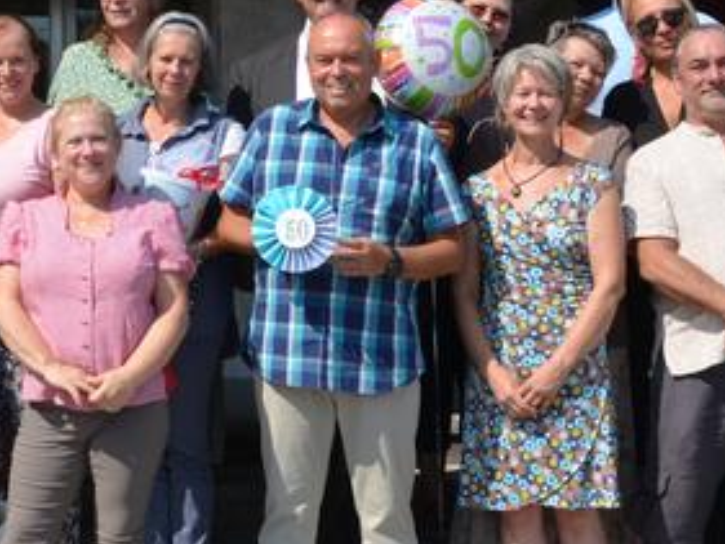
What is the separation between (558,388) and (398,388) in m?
0.44

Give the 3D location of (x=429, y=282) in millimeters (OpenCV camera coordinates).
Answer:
(196, 31, 4701)

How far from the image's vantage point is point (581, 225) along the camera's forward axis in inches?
171

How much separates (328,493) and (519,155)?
1.19 metres

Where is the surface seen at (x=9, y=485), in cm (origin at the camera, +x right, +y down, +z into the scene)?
(-100, 61, 439)

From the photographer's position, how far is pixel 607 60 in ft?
15.2

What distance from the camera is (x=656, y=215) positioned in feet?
14.6

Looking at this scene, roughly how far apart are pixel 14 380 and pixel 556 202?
1600 mm

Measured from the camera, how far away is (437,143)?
435cm

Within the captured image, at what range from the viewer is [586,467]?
439 centimetres

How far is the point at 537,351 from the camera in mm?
4385

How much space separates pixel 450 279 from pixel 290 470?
2.43ft

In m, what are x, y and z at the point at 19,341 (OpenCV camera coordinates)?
(-0.89, 0.18, 4.03)

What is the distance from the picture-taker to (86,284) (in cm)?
407

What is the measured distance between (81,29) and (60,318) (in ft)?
20.4

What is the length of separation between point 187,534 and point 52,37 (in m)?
5.95

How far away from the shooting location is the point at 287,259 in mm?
4069

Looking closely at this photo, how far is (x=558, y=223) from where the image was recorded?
4334 mm
